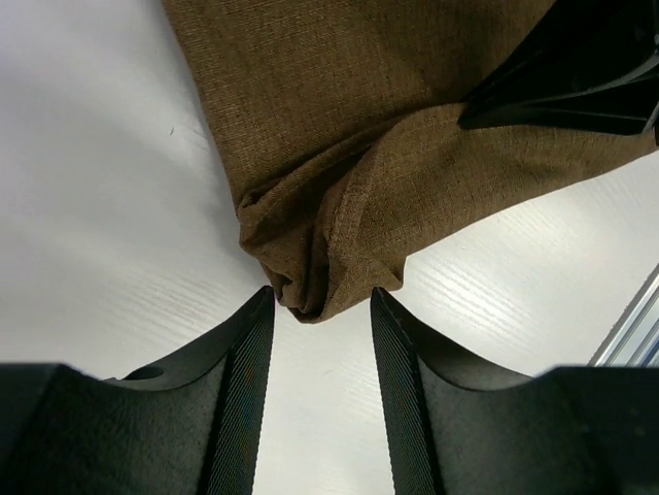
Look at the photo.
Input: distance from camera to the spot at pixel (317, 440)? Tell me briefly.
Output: The camera is 24.8 cm from the spot at pixel (317, 440).
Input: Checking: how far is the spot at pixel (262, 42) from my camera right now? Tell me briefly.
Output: The depth is 16.9 cm.
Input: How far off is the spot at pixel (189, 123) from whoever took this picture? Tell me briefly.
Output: 17.1 cm, roughly.
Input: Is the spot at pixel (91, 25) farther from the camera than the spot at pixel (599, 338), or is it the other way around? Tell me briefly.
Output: The spot at pixel (599, 338) is the more distant one.
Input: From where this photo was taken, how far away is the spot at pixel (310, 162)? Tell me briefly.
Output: Roughly 18.4 cm.
